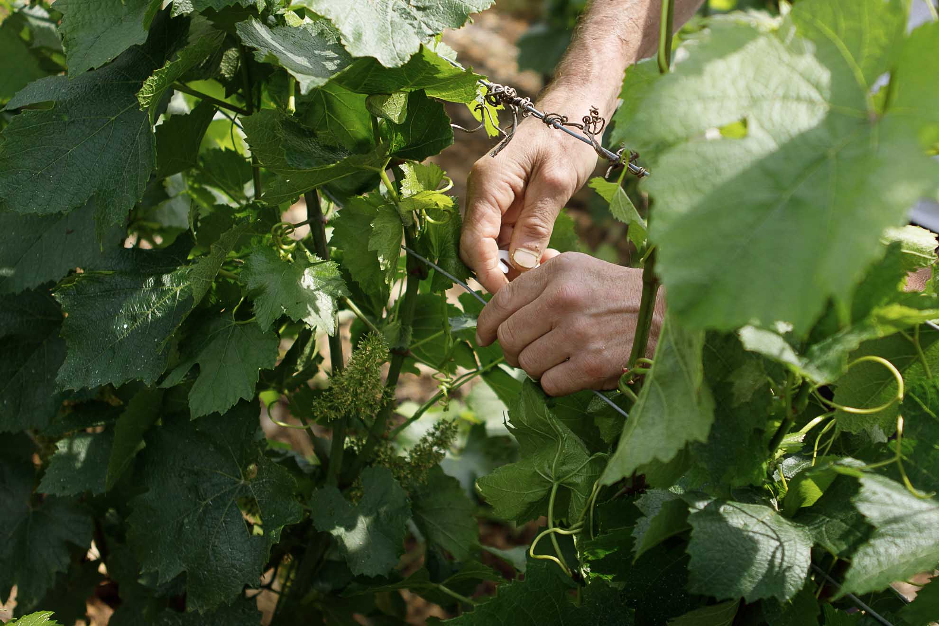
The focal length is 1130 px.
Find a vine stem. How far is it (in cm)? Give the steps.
Pixel: (397, 355)
Opposite edges: (358, 473), (386, 163)
Size in the image = sqrt((386 - 358)^2 + (473 - 163)^2) = 311 px
True size ≈ 25.0 cm
Distance from the camera = focal length * true size / size in the image = 1130 * 25.0 / 311 = 90.8 cm
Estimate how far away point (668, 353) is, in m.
0.621
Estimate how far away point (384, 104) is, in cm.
80.4
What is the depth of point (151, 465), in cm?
91.3
